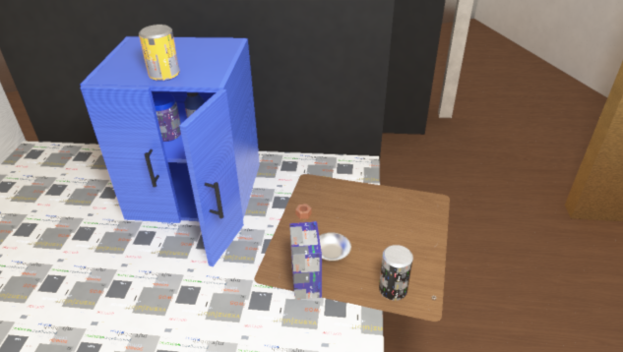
Operator: In the actual world, the bowl located at (334, 246) is how far from the box located at (306, 260) in meters?
Robot: 0.220
Operator: In terms of distance to the camera, which is greater: the bowl located at (334, 246) or the can located at (159, 52)?
Robot: bowl
Operator: Between the spot at pixel (163, 47) and the jar located at (167, 116), which is at greater depth?
Robot: jar located at (167, 116)
Operator: What is the direct line distance between the jar located at (167, 116) and the can located at (159, 52) in meters?
Robot: 0.210
